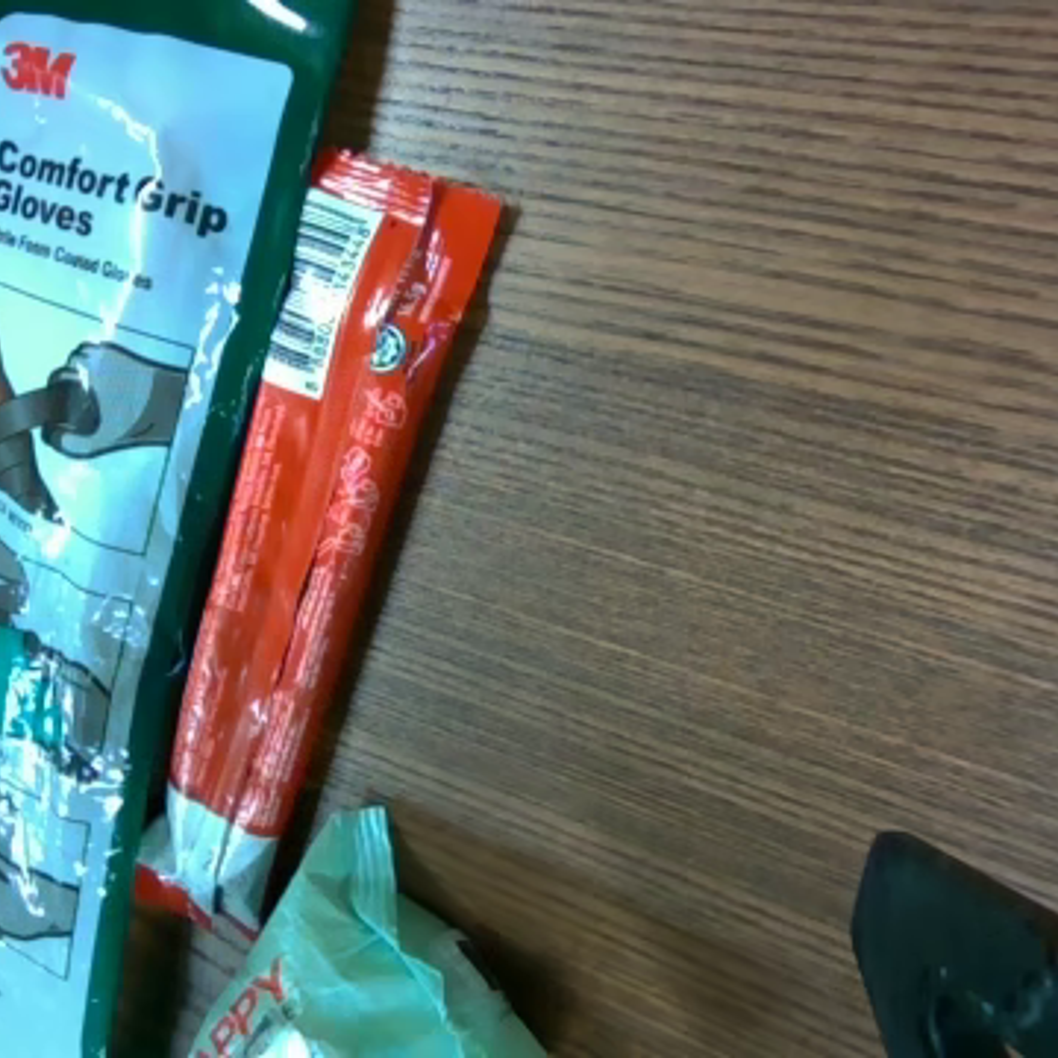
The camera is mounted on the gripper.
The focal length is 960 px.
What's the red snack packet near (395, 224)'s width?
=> Probably around 27 mm.
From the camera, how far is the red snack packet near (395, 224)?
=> Looks like 153 mm.
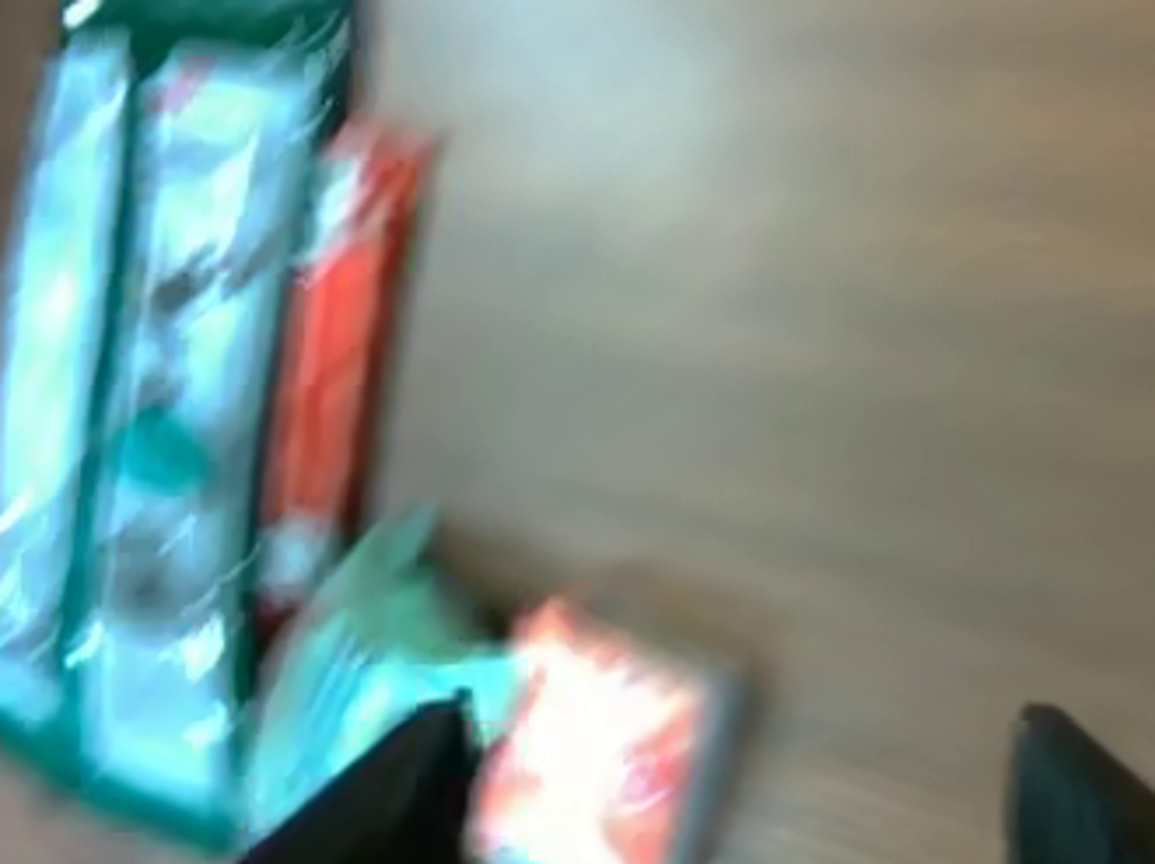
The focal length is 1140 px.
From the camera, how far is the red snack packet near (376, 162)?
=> Looks like 332 mm.
